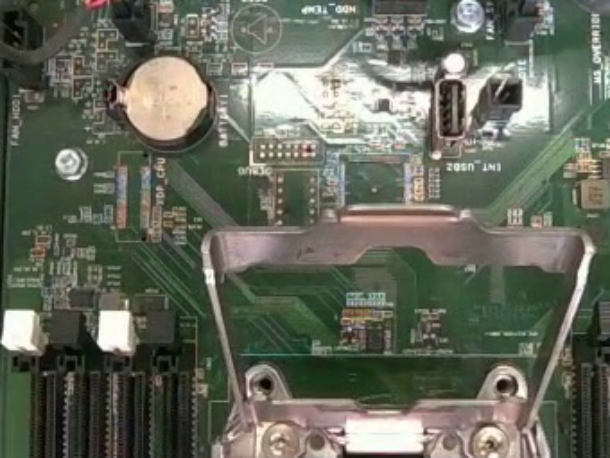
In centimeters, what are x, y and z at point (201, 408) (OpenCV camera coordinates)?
(-2.4, 4.1, 16.2)

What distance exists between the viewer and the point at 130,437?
0.161 meters

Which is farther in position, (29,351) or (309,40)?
(309,40)

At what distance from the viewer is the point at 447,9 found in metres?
0.174

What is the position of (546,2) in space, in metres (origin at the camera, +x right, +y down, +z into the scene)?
(0.058, -0.054, 0.173)

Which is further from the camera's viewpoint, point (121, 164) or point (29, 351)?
point (121, 164)

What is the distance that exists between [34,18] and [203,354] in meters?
0.092

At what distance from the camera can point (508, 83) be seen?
16.1 centimetres

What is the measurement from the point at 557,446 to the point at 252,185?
9.3 centimetres

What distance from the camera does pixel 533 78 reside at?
0.170 metres

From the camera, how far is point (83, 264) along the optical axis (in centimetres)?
17.1

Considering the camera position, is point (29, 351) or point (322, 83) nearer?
point (29, 351)

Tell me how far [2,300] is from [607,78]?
0.501 feet

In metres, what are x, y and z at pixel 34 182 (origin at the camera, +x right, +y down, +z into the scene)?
(-0.064, -0.011, 0.174)

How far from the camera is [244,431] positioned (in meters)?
0.159

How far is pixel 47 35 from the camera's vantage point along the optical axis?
0.180 m

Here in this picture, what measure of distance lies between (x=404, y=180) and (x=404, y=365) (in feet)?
0.142

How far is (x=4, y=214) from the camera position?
6.84 inches

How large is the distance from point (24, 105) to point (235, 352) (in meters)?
0.079

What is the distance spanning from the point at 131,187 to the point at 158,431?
0.058 metres

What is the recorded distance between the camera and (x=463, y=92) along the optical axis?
6.23 inches
